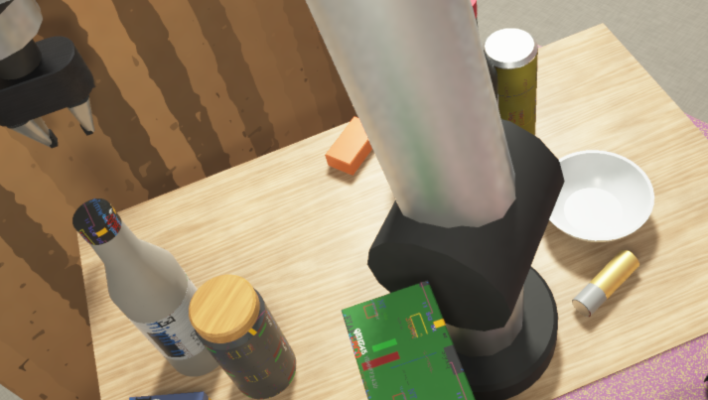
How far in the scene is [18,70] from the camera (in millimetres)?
658

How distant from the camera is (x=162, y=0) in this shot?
3.073ft

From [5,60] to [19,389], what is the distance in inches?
25.00

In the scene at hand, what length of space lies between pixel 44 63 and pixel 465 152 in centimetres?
42.9

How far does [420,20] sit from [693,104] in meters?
1.418

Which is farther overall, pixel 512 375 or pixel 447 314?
pixel 512 375

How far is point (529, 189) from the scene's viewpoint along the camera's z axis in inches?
20.12

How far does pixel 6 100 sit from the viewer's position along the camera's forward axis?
2.202 ft

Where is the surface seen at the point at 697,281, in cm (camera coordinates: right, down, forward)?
(31.2, 7.4, 68.1)

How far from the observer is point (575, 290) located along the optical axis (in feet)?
2.285

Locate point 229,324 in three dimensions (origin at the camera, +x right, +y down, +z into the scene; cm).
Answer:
(-9.6, 9.6, 58.5)

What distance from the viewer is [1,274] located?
97.3cm

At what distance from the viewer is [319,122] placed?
1.302 meters

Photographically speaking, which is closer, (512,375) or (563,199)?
(512,375)

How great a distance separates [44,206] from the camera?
0.968 m

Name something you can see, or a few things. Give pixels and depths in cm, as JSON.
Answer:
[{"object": "battery", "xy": [606, 283], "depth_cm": 67.3}, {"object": "block", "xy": [350, 148], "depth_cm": 81.6}, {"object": "jar", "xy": [242, 335], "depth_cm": 59.5}]

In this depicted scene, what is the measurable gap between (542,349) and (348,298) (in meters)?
0.195
